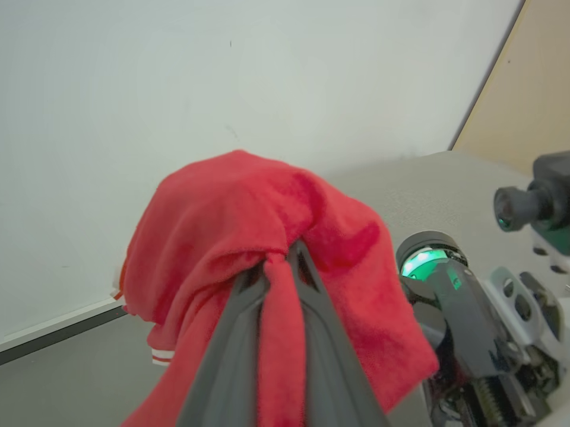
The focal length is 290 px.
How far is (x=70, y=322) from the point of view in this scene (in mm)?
571

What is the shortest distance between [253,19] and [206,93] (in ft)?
0.52

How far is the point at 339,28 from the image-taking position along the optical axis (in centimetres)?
68.2

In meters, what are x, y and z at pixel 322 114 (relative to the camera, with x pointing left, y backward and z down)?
(-0.099, -0.786, -0.263)

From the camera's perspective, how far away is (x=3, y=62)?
13.32 inches

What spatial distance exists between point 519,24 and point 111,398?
1831mm

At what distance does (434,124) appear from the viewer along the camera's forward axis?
126.7 centimetres

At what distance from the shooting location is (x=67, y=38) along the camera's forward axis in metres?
0.37

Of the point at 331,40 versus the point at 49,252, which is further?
the point at 331,40

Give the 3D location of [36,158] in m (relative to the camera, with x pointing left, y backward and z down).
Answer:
(0.372, -0.408, -0.084)

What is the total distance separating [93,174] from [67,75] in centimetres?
15.6

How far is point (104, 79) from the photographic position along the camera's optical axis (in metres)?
0.42

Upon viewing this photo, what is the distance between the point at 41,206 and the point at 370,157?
0.95 m

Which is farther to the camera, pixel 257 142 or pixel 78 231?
pixel 257 142

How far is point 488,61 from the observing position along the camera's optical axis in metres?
1.31

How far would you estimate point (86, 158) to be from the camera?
0.46 m

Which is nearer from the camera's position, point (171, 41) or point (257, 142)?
point (171, 41)

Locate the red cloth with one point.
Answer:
(247,238)
